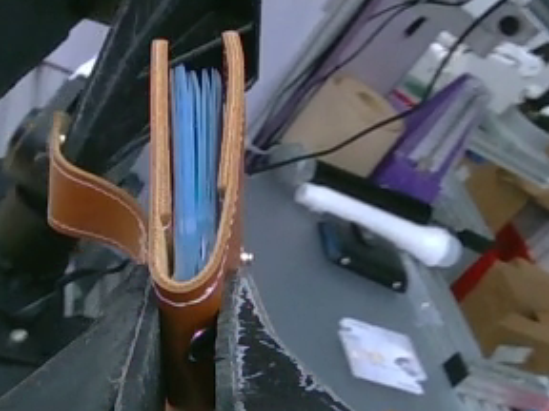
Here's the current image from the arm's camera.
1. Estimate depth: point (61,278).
0.539 meters
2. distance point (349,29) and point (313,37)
0.039 meters
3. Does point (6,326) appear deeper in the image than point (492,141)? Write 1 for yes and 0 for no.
0
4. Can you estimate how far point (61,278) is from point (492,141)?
1.141 meters
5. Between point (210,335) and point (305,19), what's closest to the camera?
Point (210,335)
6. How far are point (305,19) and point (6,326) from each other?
0.467 meters
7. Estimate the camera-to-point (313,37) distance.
0.789 meters
